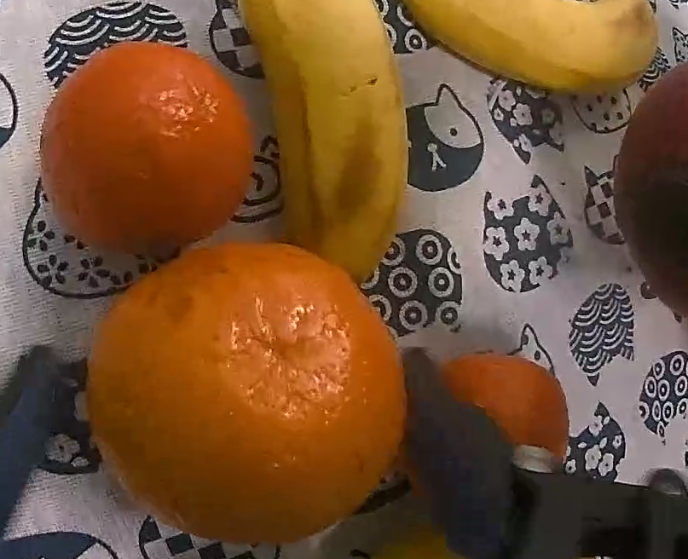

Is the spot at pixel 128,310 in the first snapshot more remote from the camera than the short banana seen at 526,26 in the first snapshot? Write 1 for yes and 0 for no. 0
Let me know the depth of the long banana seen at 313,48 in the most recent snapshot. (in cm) 12cm
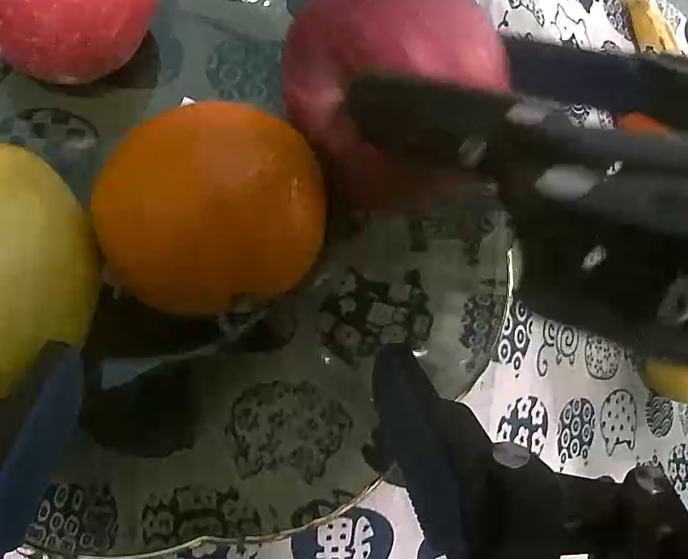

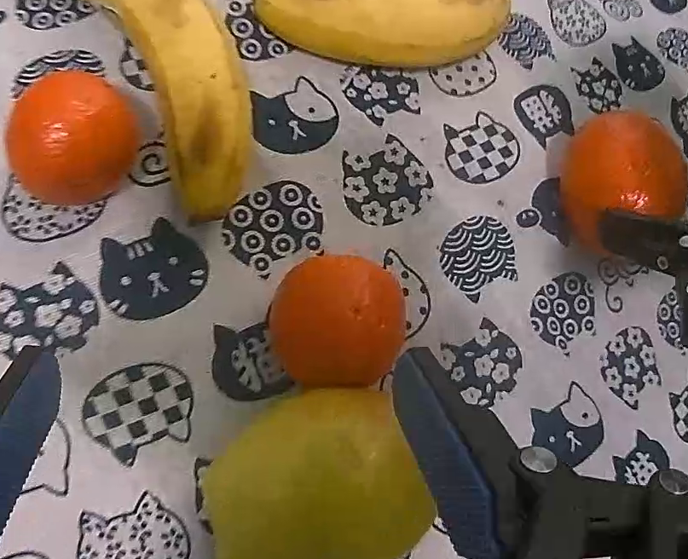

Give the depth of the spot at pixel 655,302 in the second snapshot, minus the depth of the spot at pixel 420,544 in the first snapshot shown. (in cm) -6cm
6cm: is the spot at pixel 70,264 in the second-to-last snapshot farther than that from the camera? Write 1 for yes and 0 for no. 1
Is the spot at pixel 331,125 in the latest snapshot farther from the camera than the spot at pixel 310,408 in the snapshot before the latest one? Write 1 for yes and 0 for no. 1
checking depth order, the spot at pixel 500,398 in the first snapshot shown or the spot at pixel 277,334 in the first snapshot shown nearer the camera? the spot at pixel 277,334 in the first snapshot shown
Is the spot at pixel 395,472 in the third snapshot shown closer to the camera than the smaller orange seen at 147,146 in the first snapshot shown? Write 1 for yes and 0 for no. 0
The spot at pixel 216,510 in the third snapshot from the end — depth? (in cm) 8cm
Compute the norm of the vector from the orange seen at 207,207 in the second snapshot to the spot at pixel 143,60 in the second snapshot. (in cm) 10cm
